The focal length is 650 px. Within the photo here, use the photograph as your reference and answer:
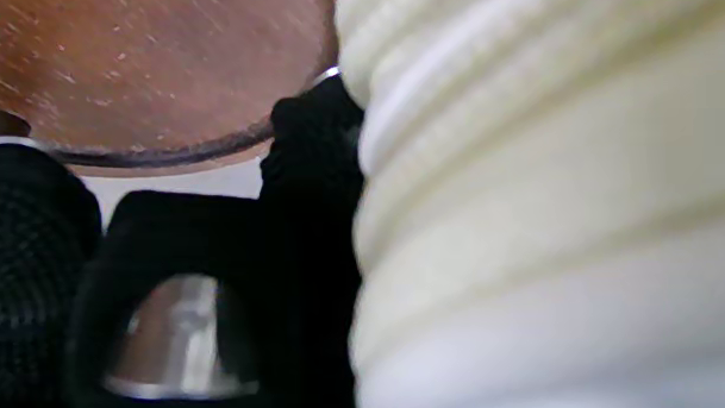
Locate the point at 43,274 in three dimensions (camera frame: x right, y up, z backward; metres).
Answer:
(-0.042, -0.009, -0.081)

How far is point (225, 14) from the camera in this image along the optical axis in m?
0.13

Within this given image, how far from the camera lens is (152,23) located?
134 mm

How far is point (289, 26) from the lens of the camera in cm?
14.0

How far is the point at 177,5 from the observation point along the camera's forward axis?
12.9 centimetres

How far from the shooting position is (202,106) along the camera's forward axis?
0.545 feet

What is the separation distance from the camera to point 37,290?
8.1cm

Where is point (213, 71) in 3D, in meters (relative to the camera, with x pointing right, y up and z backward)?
(-0.036, 0.032, -0.152)

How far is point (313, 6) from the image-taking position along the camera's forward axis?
0.14m

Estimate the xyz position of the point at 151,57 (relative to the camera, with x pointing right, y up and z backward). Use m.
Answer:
(-0.049, 0.034, -0.144)

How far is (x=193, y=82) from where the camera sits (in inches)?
6.11

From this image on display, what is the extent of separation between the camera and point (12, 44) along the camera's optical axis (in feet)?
0.44
